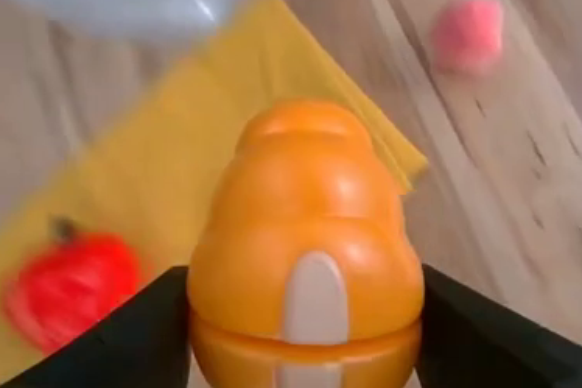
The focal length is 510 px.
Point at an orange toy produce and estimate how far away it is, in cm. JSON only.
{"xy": [304, 268], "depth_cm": 7.8}
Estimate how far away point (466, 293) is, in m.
0.090
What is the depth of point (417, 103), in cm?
22.9
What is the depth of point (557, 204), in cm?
20.7
